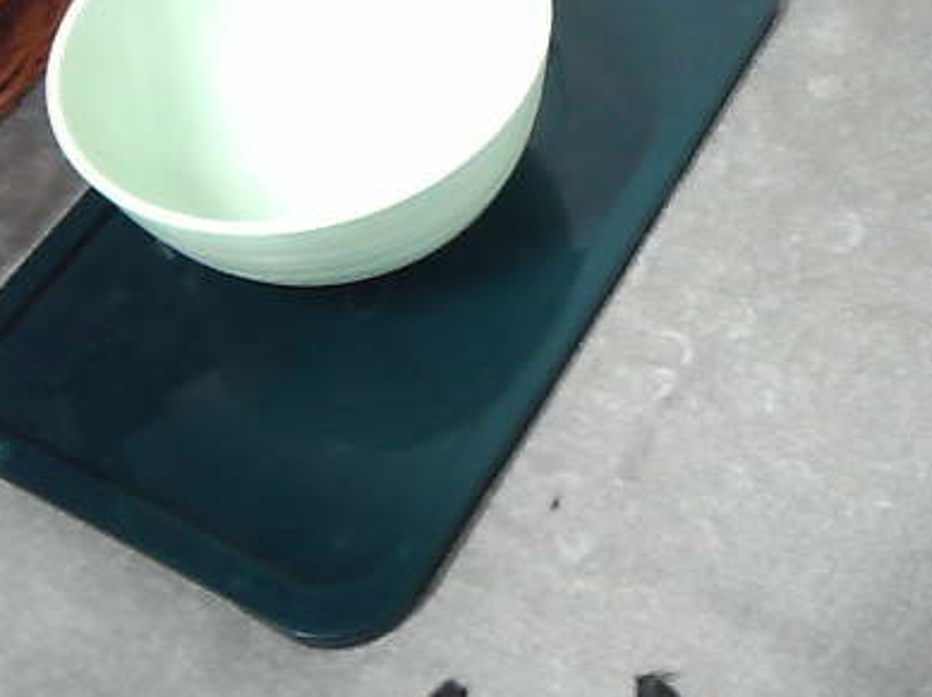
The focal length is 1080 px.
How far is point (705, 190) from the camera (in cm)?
32.6
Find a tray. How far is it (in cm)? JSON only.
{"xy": [300, 446], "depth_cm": 29.6}
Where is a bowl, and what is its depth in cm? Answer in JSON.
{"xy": [295, 75], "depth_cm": 33.3}
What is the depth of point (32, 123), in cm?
36.4
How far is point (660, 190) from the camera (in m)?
0.321
